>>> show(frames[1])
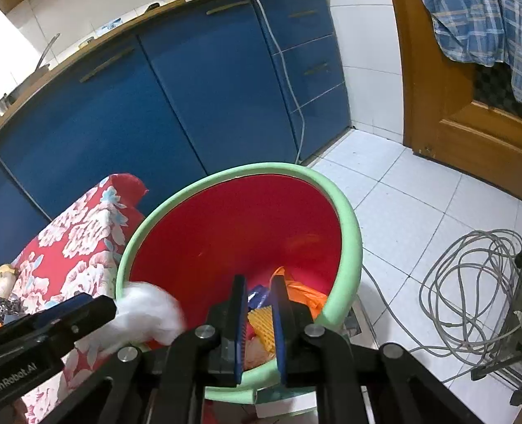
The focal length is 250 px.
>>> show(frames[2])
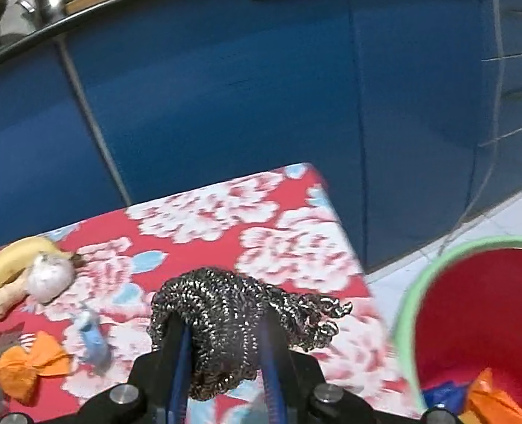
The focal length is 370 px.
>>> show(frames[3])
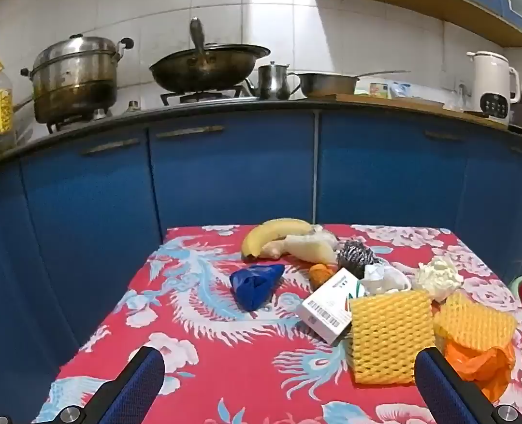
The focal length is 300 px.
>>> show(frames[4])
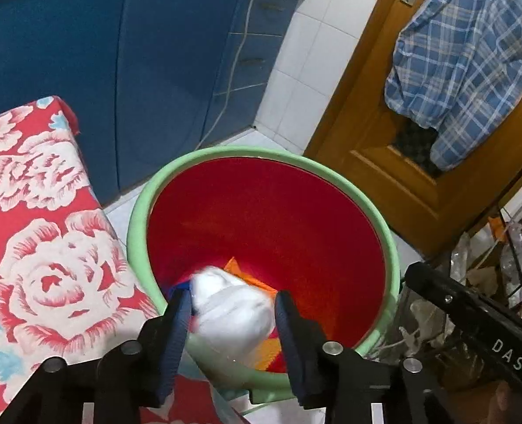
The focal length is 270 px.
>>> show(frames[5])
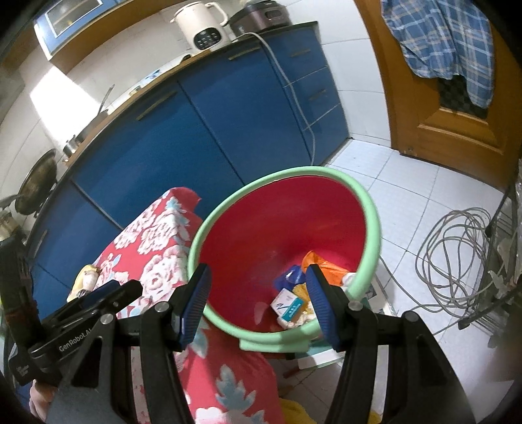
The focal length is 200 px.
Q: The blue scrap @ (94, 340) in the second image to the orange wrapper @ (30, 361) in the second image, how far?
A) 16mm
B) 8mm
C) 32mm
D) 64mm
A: D
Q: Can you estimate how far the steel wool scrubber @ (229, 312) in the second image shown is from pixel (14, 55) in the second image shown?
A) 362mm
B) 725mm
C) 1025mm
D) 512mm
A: D
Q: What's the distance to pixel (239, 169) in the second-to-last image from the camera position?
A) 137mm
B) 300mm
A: B
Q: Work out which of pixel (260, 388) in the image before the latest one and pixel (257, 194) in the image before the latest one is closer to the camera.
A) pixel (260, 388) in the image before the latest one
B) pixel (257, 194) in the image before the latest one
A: A
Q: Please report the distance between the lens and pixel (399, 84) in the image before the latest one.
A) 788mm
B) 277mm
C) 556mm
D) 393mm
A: A
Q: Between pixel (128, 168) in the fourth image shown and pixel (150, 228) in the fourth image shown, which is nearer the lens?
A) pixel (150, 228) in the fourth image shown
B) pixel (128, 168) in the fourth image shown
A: A
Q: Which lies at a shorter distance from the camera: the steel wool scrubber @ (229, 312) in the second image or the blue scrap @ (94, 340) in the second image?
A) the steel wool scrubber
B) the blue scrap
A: A
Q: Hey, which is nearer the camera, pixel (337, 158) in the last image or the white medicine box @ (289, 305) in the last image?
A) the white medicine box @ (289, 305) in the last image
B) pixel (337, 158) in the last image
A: A
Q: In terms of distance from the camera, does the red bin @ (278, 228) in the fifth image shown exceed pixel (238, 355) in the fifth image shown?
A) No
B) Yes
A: B
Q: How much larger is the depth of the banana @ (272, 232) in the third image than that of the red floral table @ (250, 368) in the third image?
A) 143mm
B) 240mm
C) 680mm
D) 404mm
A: B
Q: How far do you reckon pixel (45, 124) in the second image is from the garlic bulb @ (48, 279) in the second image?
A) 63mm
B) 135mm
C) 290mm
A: C
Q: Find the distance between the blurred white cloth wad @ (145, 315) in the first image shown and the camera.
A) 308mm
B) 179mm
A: B
